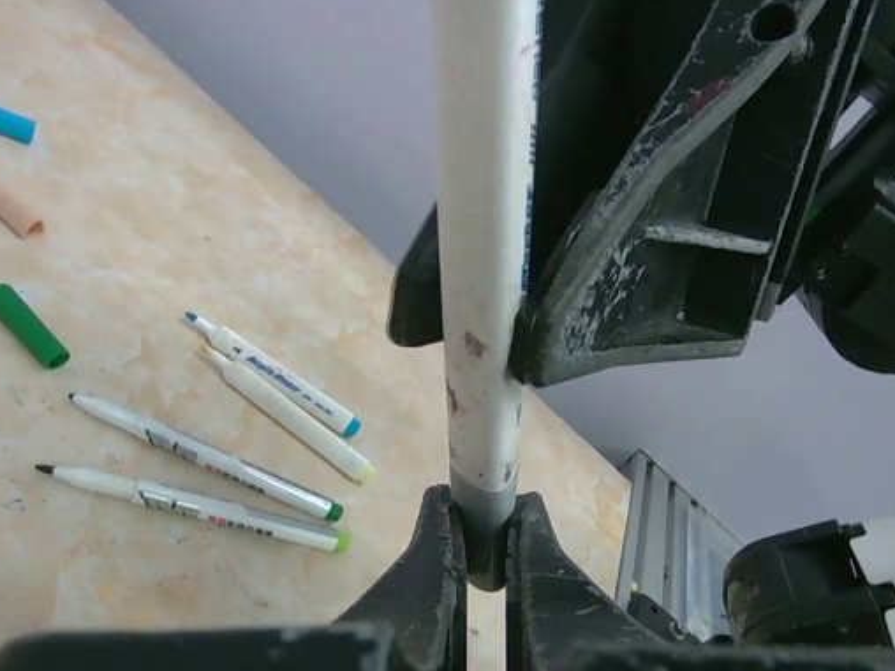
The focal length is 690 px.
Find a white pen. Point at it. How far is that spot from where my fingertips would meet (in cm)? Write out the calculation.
Where the fingertips would meet: at (492, 507), depth ≈ 14.9 cm
White pen: at (229, 515), depth ≈ 29.7 cm
Forward = object depth - fingertip depth = 29.7 - 14.9 = 14.8 cm
Right of the fingertips ≈ -11.3 cm
Down from the fingertips ≈ 2.3 cm
Distance = √(forward² + right² + down²) = √(14.8² + (-11.3)² + 2.3²) = 18.8 cm
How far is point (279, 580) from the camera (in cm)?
30.2
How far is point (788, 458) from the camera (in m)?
0.640
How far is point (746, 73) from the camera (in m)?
0.120
